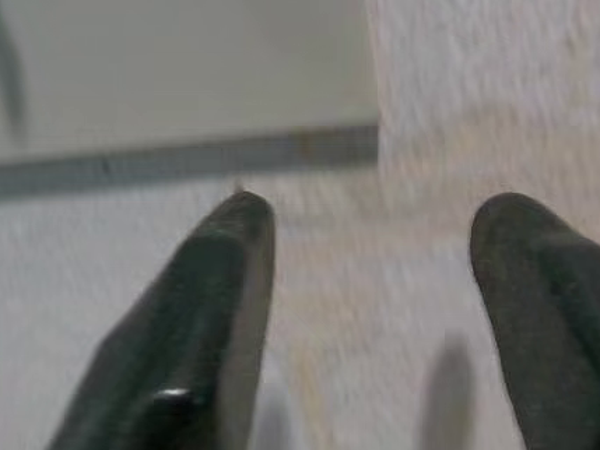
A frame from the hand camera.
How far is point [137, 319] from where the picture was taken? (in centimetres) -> 6.8cm.
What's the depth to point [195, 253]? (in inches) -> 3.0in.
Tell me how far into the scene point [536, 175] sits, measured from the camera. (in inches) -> 4.6in.
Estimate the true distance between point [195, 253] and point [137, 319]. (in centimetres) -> 1.3cm.
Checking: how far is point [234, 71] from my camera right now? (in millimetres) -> 116mm.
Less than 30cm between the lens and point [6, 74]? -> Yes.
